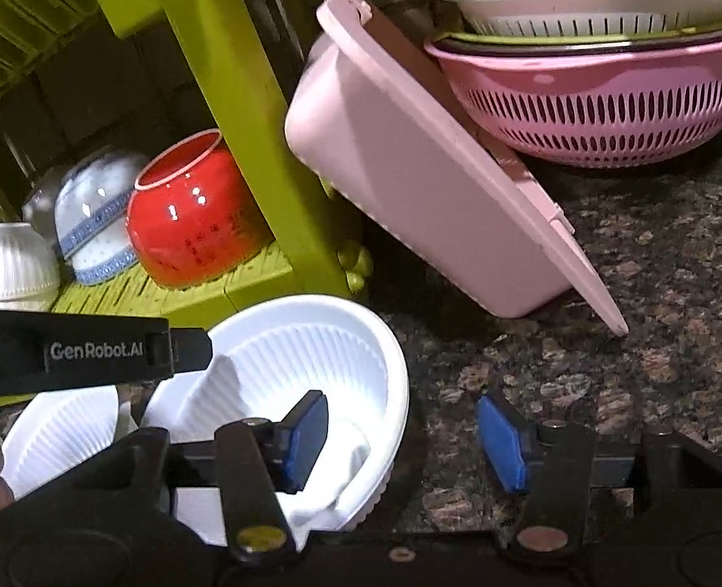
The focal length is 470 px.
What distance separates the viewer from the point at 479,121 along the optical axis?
12.33 inches

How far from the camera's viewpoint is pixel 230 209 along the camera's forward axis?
10.46 inches

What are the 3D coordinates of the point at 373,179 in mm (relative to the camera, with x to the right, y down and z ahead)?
(5, -45, 186)

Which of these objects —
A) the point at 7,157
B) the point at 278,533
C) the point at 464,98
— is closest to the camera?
the point at 278,533

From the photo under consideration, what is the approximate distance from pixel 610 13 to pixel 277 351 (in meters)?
0.24

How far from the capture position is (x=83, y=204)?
0.33m

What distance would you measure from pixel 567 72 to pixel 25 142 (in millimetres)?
598

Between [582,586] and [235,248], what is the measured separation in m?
0.26

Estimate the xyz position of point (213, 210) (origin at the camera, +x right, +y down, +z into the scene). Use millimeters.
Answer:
(-84, -47, 262)

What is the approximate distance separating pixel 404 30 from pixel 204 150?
256 mm

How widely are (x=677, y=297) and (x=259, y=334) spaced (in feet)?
0.69

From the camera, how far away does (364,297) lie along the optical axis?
0.27 m

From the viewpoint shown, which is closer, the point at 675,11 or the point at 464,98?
the point at 675,11

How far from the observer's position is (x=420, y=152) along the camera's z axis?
175mm

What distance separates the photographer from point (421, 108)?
0.13 meters

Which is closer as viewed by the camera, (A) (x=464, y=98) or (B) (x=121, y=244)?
(A) (x=464, y=98)

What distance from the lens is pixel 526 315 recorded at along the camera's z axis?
0.25m

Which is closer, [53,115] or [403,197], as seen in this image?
[403,197]

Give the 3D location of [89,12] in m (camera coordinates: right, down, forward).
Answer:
(-0.178, -0.175, 0.230)

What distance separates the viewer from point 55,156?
1.616ft

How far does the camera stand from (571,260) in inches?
6.57

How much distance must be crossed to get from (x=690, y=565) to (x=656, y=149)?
0.28m

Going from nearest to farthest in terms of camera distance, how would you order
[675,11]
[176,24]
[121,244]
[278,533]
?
[278,533]
[176,24]
[675,11]
[121,244]
